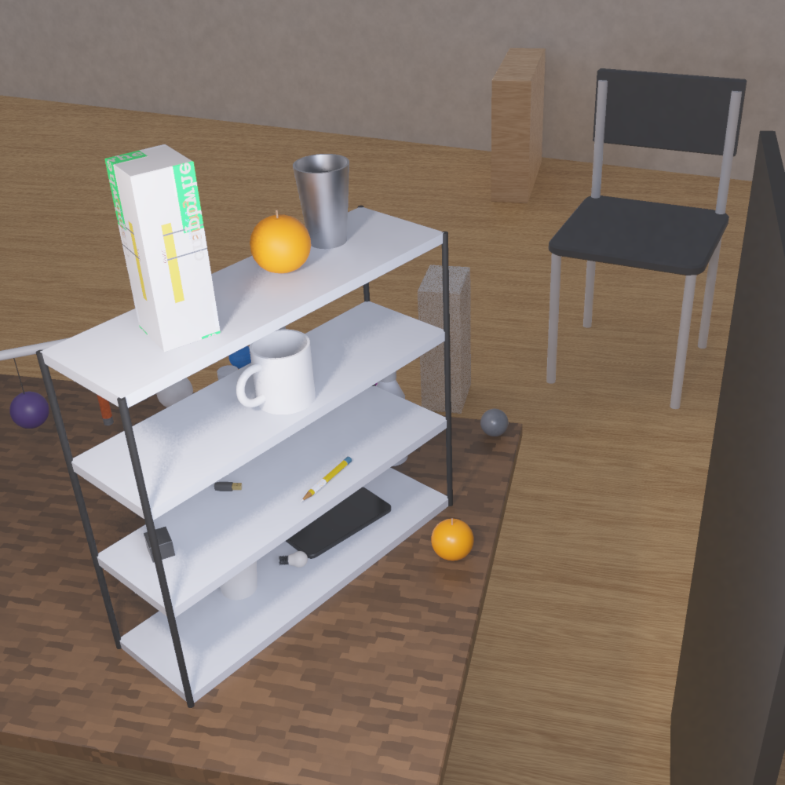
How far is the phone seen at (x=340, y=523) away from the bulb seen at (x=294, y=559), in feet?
0.3 feet
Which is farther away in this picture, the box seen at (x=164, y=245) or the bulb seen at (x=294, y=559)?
the bulb
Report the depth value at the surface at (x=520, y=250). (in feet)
12.9 feet
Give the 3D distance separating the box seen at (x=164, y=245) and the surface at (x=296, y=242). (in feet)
0.7 feet
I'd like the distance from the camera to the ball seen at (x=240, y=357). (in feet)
5.2 feet
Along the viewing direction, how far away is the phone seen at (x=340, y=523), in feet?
4.9 feet
